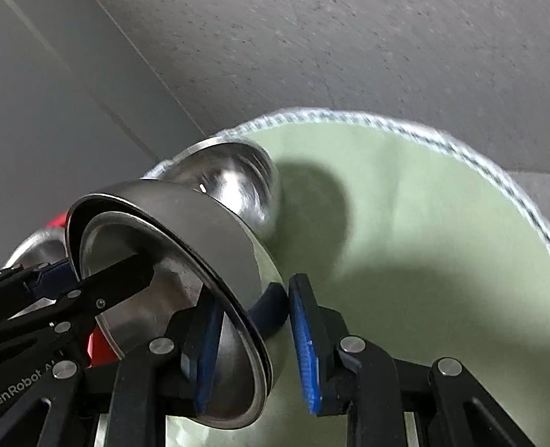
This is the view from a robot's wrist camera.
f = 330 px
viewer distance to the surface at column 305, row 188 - 10.5 inches.
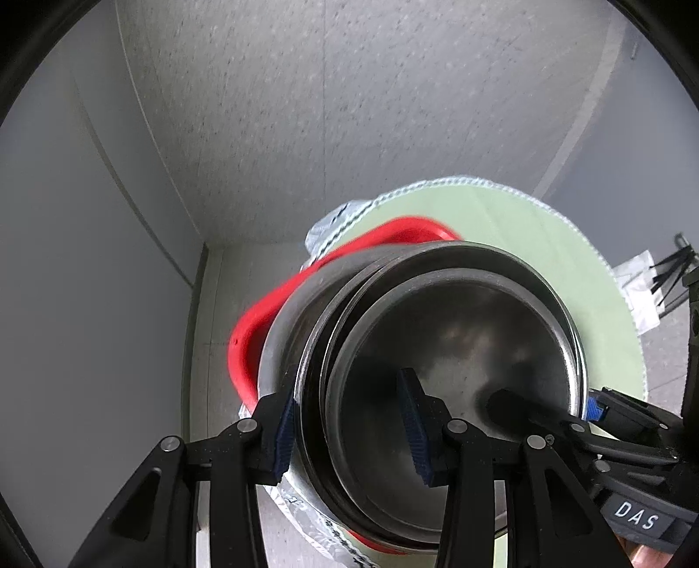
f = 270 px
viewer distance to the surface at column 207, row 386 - 43.3 inches.
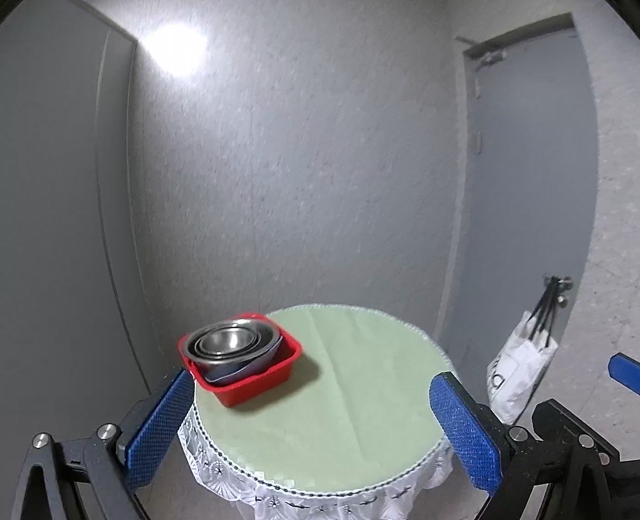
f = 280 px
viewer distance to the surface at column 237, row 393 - 21.5 inches.
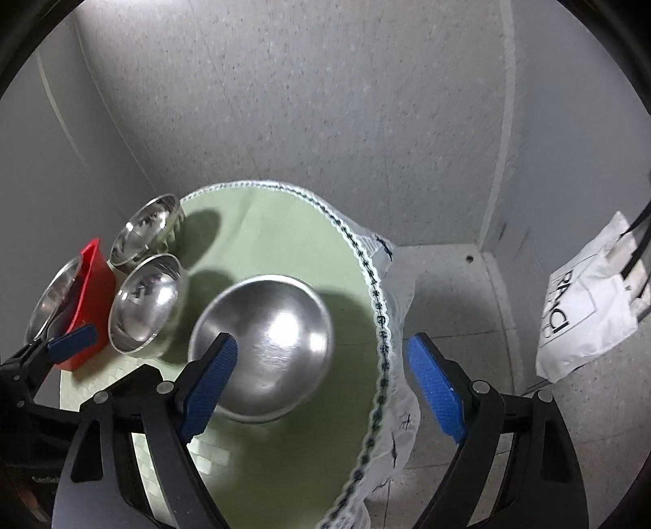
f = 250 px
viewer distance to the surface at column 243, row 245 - 11.7 inches.
